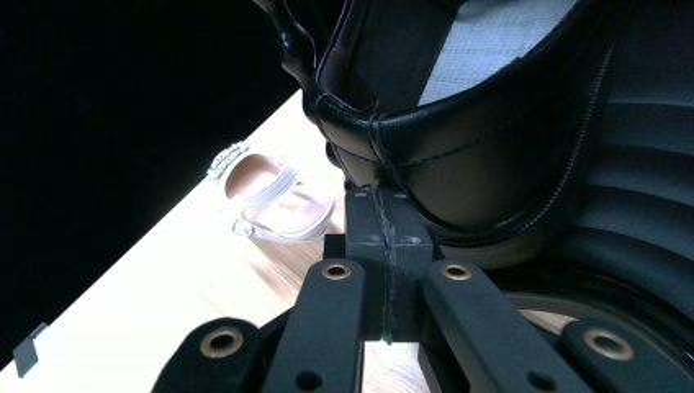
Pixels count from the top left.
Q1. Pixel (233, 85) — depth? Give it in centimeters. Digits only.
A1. 106.0

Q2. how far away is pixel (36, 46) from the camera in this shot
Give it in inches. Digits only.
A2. 29.2

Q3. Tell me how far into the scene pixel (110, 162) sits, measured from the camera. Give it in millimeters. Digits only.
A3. 896

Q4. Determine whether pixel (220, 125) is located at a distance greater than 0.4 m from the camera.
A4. yes

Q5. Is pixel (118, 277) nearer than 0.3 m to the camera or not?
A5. no

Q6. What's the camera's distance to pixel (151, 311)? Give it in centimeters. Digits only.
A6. 35.4

